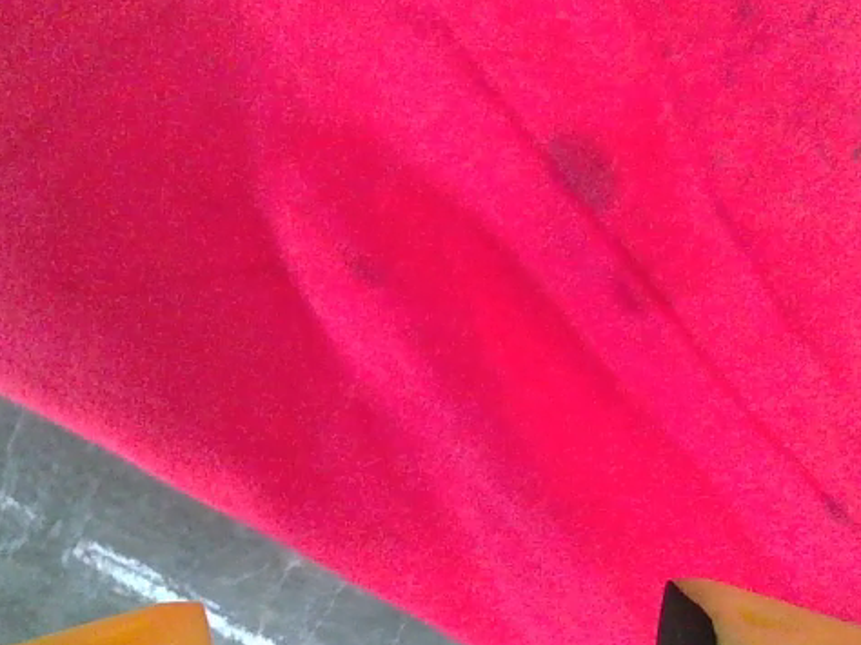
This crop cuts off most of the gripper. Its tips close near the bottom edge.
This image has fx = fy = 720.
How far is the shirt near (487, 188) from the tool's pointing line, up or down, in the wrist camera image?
4.3 centimetres up

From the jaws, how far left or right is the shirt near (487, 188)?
0.9 centimetres to the right

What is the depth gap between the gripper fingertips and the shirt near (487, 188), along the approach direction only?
5.8 centimetres

